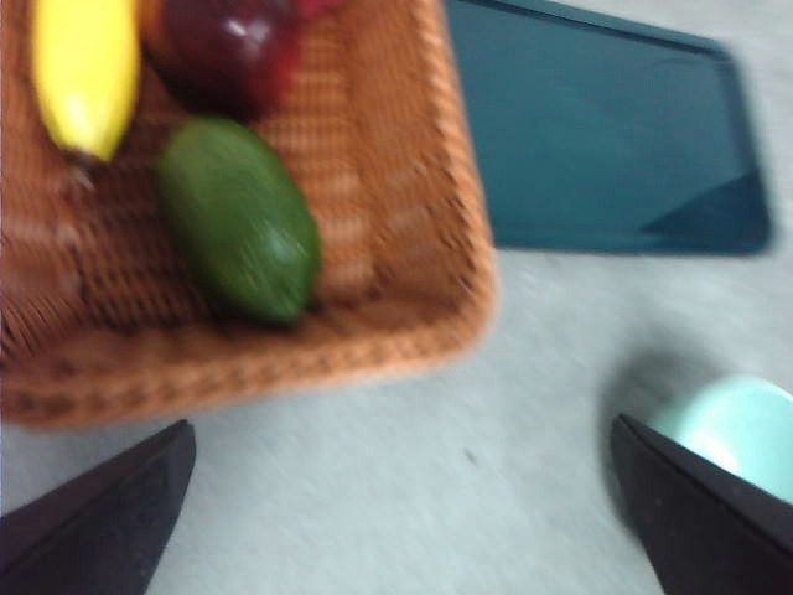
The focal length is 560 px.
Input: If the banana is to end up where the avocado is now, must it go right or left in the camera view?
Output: right
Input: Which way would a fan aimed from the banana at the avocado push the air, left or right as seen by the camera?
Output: right
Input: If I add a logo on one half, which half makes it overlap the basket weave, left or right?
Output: left
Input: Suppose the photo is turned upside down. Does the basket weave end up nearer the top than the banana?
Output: yes
